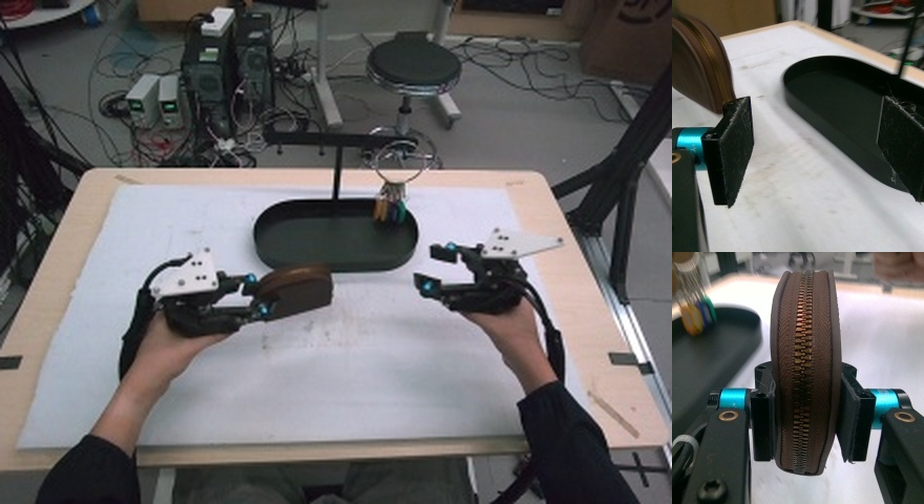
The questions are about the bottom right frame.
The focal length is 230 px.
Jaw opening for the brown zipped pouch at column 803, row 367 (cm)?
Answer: 2.5 centimetres
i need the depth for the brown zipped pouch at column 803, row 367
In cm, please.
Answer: 8.1 centimetres
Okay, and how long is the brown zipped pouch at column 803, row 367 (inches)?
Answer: 3.5 inches
